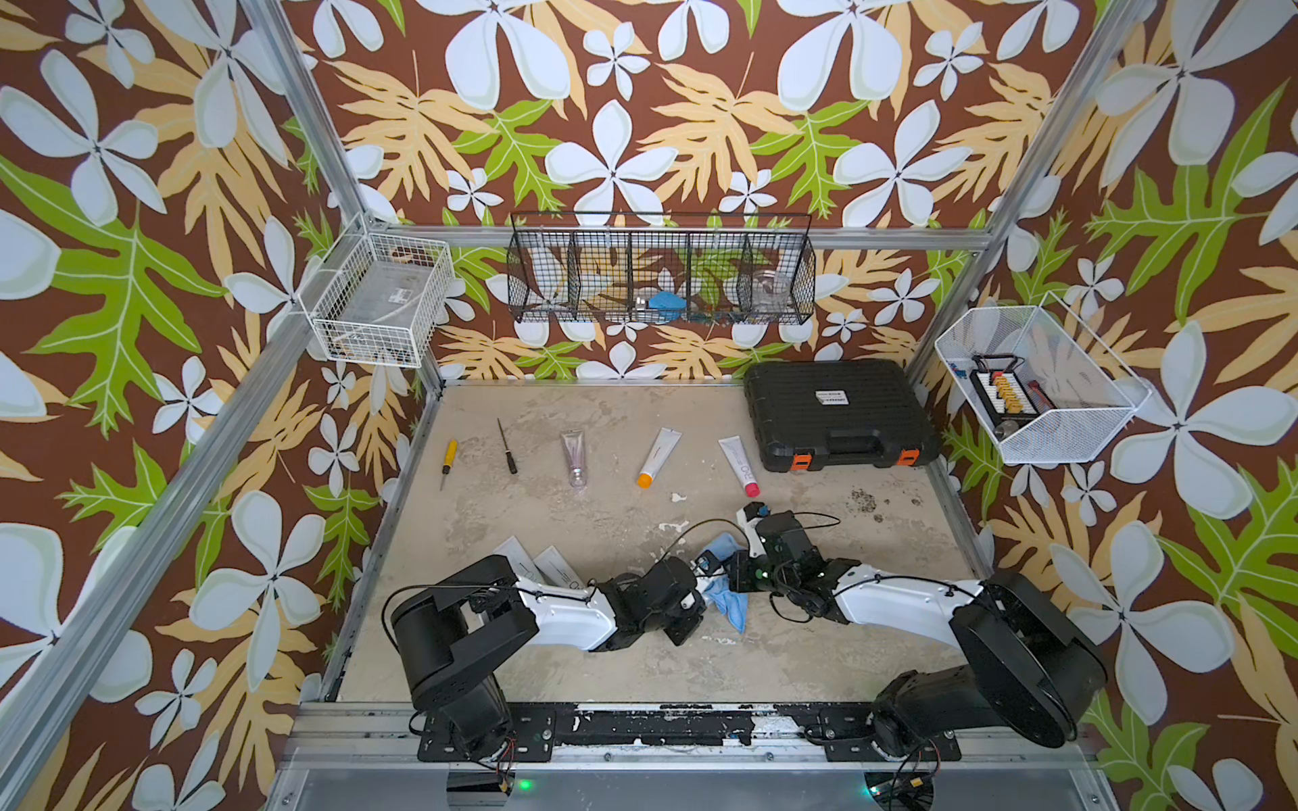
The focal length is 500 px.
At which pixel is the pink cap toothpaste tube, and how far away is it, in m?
(732, 447), 1.101 m
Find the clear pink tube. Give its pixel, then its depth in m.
(574, 440), 1.125 m
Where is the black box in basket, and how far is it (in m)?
(1000, 390), 0.846 m
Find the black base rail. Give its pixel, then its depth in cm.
(447, 733), 75.5 cm
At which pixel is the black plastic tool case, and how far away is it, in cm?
(814, 413), 110.2 cm
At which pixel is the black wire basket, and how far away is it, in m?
(588, 268), 1.000 m
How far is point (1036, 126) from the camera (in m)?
0.823
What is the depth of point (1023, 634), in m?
0.502
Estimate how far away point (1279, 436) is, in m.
0.516
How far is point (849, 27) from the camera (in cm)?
71.5
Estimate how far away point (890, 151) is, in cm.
85.0
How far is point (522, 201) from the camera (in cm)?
91.2
